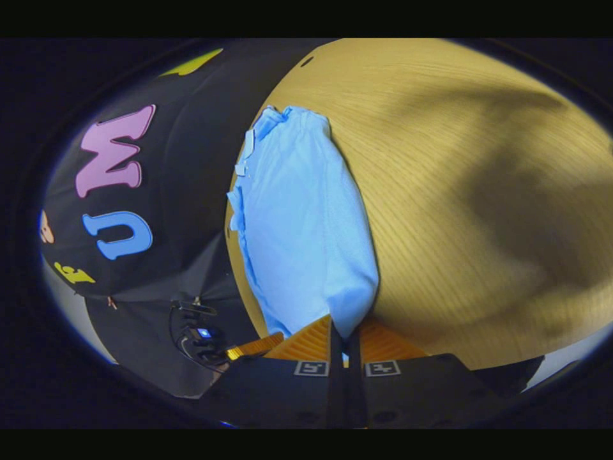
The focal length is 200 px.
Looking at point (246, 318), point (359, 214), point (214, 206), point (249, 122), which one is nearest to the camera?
point (359, 214)

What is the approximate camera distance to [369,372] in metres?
0.054

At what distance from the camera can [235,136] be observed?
547mm

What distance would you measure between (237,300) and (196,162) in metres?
0.876

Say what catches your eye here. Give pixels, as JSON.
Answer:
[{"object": "shirt", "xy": [303, 224]}, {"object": "bare table", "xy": [476, 191]}]

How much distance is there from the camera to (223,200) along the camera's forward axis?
0.790m

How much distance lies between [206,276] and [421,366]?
1033 millimetres

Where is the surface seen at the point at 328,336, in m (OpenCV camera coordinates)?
(0.010, 0.072, 0.100)

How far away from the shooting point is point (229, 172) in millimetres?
678

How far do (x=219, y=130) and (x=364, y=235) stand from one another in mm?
620

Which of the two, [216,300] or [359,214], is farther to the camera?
[216,300]

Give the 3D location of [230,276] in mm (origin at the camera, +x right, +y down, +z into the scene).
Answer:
(-439, 277, 988)

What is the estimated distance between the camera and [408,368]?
5.0 centimetres

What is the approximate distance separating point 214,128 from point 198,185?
25.9 cm

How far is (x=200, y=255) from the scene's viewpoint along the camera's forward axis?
2.785ft

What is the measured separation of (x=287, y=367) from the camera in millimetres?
63

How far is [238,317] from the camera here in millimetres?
1028
